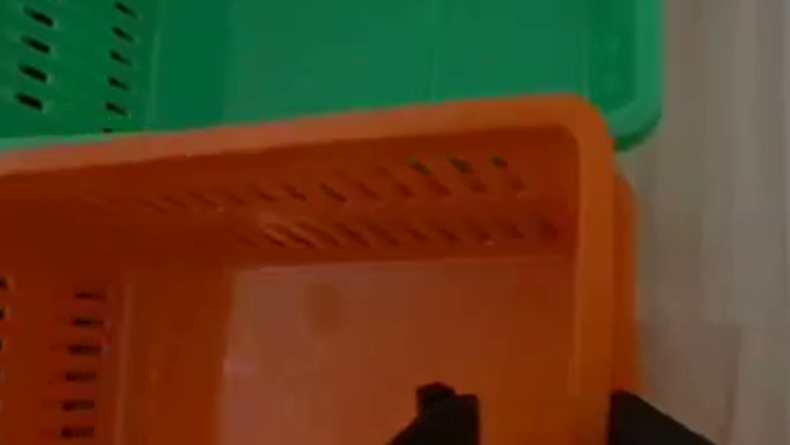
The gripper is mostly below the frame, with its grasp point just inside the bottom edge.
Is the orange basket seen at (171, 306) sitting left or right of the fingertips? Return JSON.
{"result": "left"}
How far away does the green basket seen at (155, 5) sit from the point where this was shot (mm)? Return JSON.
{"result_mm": 211}
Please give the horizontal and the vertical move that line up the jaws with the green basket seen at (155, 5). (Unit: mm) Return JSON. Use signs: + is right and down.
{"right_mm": -105, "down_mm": -63}
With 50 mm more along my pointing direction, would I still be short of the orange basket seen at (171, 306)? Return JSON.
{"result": true}
